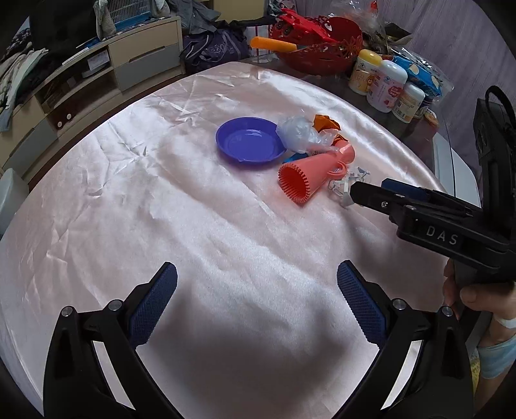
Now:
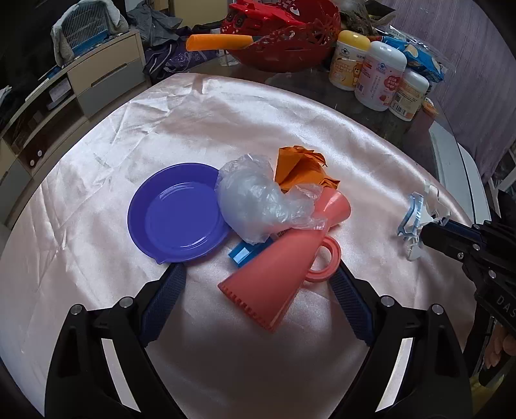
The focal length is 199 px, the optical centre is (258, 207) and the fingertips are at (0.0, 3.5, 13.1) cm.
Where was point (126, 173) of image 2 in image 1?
[205, 117]
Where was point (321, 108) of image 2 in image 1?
[339, 100]
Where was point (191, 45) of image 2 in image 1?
[255, 43]
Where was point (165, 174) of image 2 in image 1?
[241, 119]
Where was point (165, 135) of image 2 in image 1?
[234, 100]
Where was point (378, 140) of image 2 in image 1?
[375, 124]
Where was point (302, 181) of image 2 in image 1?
[327, 129]
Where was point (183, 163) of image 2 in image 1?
[254, 115]
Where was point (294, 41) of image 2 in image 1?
[326, 53]
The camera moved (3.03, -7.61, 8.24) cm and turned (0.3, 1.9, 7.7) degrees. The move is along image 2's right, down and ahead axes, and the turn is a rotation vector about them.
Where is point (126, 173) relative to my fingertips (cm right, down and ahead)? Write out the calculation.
Match in image 1: (205, 117)
Lens distortion: too large to triangulate
Estimated depth: about 15.3 cm
Right of the camera: about -12.3 cm
Down from the camera: about -3.1 cm
From the fingertips = (right, down, depth) - fingertips = (-12.3, -3.1, 15.3) - (0.0, 3.5, 13.1) = (-12.3, -6.6, 2.2) cm
Is that point where the fingertips would close? no
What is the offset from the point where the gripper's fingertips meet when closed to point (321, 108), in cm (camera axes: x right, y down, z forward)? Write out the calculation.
Match in image 1: (339, 100)
Lens distortion: too large to triangulate
Estimated depth: about 17.5 cm
Right of the camera: about 6.3 cm
Down from the camera: about -10.0 cm
From the fingertips = (right, down, depth) - fingertips = (6.3, -10.0, 17.5) - (0.0, 3.5, 13.1) = (6.3, -13.5, 4.4) cm
Is that point where the fingertips would close? no
